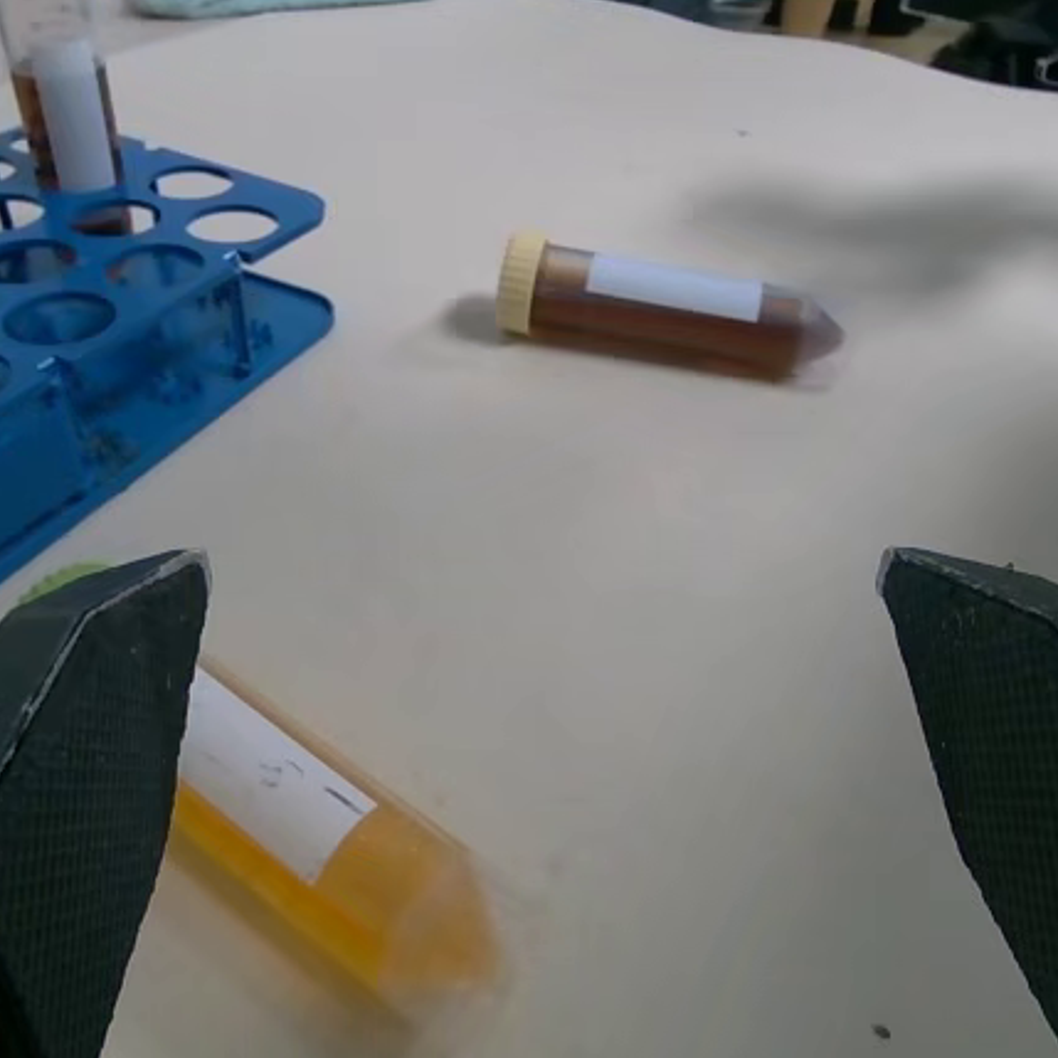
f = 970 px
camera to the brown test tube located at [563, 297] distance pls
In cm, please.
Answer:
31.8 centimetres
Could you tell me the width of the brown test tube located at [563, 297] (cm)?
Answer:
3.0 centimetres
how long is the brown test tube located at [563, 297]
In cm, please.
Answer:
11.2 centimetres
